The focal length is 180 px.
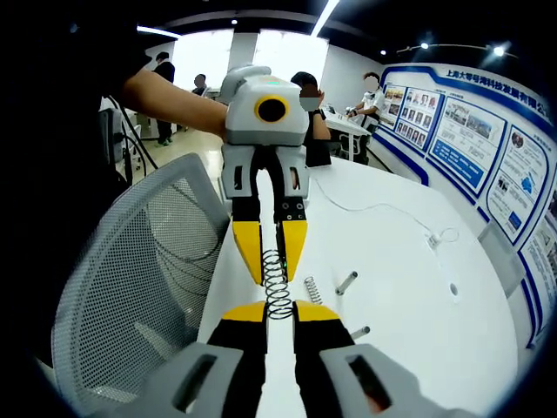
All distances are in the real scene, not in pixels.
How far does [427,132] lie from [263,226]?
3189 millimetres

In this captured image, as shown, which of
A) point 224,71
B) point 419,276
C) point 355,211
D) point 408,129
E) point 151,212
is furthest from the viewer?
point 224,71

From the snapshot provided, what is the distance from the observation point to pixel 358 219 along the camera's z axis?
0.467 meters

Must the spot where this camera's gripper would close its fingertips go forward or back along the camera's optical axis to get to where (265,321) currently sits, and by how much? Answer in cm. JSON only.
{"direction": "back", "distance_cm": 4.3}

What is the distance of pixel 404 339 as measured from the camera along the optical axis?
0.717 feet

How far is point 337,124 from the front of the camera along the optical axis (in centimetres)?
192.8

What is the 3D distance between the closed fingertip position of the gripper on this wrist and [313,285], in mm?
177

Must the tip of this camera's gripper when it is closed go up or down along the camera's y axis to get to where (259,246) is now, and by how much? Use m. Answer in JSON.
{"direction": "up", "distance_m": 0.034}

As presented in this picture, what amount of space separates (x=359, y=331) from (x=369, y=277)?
15.4 centimetres

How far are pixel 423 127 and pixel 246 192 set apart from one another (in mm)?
3402

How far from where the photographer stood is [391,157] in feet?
10.410

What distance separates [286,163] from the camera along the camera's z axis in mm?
177

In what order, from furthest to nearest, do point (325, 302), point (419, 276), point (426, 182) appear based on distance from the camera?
point (426, 182)
point (419, 276)
point (325, 302)

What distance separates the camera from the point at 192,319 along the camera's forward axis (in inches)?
9.87

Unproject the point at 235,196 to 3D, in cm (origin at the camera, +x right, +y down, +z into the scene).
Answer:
(-4.2, -1.7, 16.1)

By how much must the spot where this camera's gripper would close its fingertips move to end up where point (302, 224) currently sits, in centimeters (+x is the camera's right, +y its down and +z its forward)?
(1.5, -5.4, 4.4)

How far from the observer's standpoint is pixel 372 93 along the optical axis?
1969mm

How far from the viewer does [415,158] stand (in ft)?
7.936

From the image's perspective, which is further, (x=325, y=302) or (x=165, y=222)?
(x=325, y=302)

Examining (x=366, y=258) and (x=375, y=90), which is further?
(x=375, y=90)

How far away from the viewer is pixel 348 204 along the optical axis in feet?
1.700

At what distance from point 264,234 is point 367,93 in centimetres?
277.4

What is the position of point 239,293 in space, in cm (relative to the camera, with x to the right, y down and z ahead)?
(-6.6, 12.2, 26.3)

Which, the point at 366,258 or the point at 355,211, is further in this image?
the point at 355,211

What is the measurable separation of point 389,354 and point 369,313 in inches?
3.61

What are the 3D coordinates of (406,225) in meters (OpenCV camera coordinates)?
(0.399, 0.030, 0.494)

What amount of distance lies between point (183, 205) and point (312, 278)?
0.254 metres
